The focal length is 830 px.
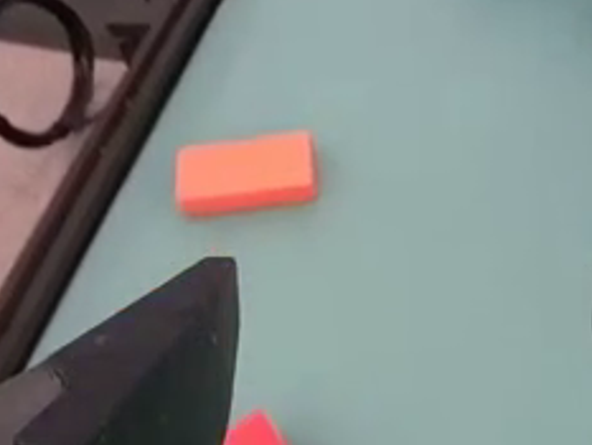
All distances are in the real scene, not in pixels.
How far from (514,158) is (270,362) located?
138mm

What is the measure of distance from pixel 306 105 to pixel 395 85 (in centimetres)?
4.4

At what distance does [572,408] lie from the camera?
301 millimetres

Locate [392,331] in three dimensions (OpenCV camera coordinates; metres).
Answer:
(0.039, 0.043, 0.328)

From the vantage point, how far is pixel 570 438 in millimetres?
296

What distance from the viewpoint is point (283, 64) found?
410 mm

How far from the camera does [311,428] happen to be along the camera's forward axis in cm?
31.4

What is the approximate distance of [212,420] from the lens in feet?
0.314

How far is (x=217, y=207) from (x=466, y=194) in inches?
4.30

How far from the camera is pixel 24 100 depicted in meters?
1.497

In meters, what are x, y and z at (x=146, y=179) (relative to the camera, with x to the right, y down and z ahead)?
(-0.069, -0.021, 0.387)

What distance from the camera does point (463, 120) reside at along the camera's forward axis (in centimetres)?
37.5

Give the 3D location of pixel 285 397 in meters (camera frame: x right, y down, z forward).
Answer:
(-0.003, 0.067, 0.322)

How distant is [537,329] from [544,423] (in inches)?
1.44

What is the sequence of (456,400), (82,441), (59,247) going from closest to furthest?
(82,441), (456,400), (59,247)

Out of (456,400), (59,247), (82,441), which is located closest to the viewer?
(82,441)

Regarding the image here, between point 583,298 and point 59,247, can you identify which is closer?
point 583,298

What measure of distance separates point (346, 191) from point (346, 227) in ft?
0.060

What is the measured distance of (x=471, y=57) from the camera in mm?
392

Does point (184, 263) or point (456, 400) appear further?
point (184, 263)

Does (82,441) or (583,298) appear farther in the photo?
(583,298)

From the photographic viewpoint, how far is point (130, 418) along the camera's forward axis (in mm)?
72

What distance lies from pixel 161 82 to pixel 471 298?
18.4cm
